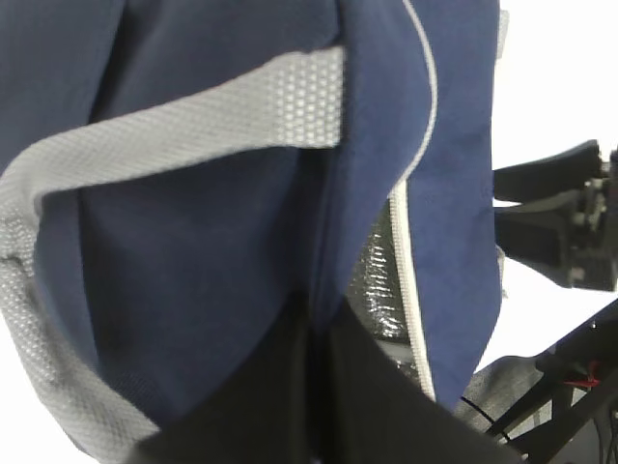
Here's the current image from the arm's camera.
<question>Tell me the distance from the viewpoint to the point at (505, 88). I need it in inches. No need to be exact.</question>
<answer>16</answer>
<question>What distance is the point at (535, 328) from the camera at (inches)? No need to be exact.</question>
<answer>18</answer>
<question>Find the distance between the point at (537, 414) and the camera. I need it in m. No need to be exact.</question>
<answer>1.47</answer>
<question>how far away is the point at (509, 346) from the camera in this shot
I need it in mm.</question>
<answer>446</answer>
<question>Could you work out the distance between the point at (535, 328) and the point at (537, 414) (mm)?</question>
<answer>1231</answer>
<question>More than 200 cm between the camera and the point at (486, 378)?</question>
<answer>nope</answer>
